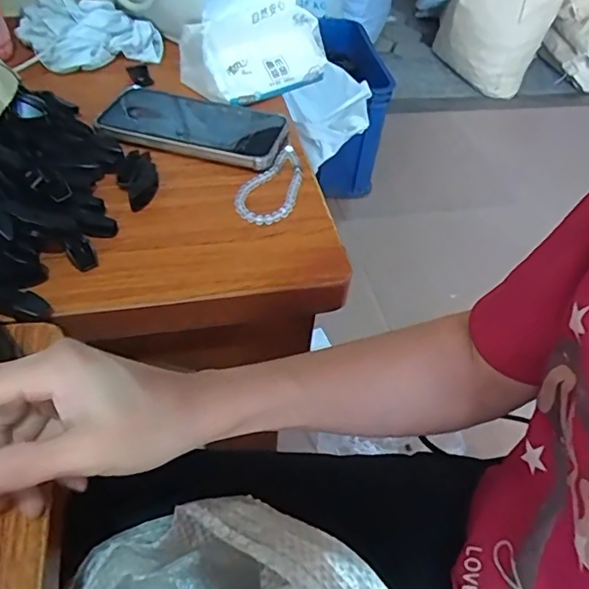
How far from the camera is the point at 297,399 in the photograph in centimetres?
30.9

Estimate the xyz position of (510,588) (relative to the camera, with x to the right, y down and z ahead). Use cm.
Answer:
(11.9, 16.1, 31.1)

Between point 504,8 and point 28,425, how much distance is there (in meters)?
1.874

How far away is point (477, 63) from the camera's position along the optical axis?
5.900 feet

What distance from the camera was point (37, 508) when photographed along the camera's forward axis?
0.910 ft

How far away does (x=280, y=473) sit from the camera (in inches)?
16.46

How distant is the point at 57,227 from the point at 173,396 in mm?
180

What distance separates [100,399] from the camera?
256 millimetres

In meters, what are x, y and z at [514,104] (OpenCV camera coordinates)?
(0.728, -0.630, 1.840)

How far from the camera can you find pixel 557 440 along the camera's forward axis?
0.316 meters

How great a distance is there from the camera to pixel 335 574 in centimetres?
27.6

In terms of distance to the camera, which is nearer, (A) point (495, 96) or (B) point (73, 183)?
(B) point (73, 183)

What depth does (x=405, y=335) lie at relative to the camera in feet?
1.189

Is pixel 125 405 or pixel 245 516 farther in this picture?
pixel 245 516

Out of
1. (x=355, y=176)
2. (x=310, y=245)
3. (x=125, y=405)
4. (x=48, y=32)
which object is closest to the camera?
(x=125, y=405)

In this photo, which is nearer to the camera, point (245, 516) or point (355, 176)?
point (245, 516)

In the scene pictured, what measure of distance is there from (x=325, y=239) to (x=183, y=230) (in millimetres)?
112

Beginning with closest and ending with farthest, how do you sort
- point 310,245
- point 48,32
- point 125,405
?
point 125,405, point 310,245, point 48,32

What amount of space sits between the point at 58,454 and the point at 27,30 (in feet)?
1.709

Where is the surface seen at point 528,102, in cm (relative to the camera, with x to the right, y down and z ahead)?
(78.5, -64.5, 186.1)

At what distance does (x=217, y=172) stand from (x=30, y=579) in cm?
33.1

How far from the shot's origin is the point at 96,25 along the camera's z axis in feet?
1.900

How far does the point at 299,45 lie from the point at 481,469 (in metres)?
0.444
